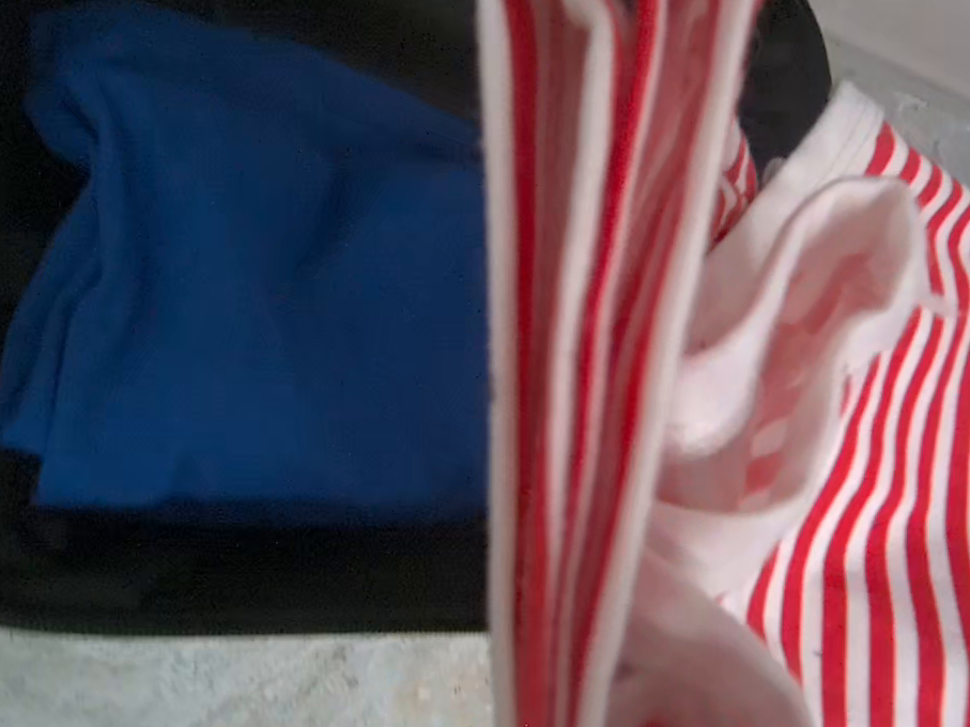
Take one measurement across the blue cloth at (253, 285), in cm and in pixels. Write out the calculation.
Real size ≈ 18.0 cm
Opposite edges: (232, 522), (276, 39)
Apparent size = sqrt((276 - 232)^2 + (522 - 39)^2) = 485 px
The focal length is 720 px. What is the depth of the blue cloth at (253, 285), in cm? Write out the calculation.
Distance = focal length * real size / apparent size = 720 * 18.0 / 485 = 26.7 cm
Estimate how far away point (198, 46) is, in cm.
27.0
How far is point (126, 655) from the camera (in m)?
0.286
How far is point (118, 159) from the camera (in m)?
0.231
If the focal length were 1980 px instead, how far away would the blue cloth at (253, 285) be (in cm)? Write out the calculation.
Distance = focal length * real size / apparent size = 1980 * 18.0 / 485 = 73.5 cm
